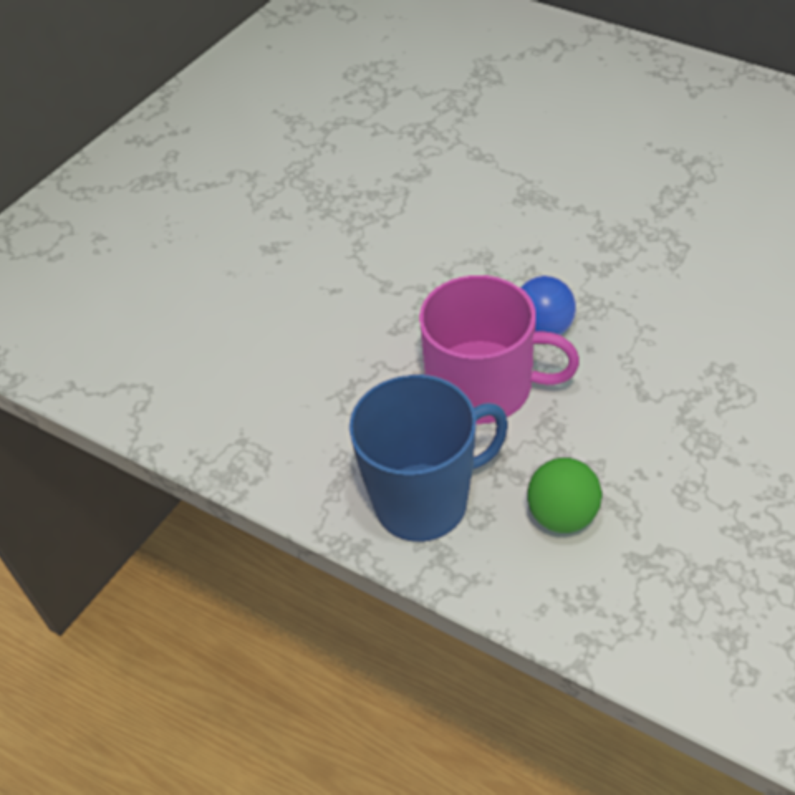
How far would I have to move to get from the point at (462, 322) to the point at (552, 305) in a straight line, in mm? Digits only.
80

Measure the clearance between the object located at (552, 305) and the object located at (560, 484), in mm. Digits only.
146

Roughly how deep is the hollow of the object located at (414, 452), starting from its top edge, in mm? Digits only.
101

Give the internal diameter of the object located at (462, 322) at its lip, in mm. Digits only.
88

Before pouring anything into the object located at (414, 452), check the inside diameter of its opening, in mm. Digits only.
88

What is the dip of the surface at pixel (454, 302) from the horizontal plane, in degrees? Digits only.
89

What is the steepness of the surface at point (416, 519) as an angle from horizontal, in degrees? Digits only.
84

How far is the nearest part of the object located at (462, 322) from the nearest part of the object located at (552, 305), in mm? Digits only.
12

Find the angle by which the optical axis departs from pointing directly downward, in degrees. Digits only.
40

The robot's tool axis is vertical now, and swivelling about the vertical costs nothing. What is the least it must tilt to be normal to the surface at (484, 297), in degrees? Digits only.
89

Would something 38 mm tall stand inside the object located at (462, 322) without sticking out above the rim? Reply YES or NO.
YES

